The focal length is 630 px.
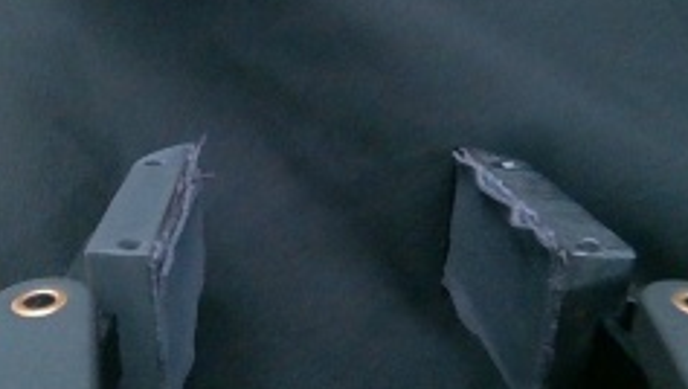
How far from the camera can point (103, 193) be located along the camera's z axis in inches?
4.73

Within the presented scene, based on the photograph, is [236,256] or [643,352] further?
[236,256]

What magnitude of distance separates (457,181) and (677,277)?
0.169 feet

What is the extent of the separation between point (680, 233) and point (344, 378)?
7.4cm

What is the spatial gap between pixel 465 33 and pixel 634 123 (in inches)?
1.65

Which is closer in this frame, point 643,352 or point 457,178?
point 643,352

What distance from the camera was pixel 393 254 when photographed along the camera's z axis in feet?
0.434

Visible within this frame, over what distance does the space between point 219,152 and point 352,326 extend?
4.6 cm

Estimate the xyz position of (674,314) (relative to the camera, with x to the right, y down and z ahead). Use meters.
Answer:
(0.035, 0.013, 0.072)

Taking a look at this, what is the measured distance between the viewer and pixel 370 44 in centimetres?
13.7

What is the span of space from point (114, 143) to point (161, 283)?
0.199 feet

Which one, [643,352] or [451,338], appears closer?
[643,352]

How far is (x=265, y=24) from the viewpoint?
0.455 ft

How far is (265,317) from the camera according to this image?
0.400ft

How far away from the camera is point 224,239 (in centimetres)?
12.8

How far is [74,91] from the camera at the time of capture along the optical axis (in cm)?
12.7

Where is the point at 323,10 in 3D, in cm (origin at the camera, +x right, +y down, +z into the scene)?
(-0.5, -4.0, 13.8)

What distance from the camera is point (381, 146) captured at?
13.4 cm

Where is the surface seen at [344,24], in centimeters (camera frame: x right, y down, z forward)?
(0.0, -3.7, 13.8)

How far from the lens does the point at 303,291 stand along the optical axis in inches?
4.96

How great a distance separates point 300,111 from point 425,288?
4.6 cm
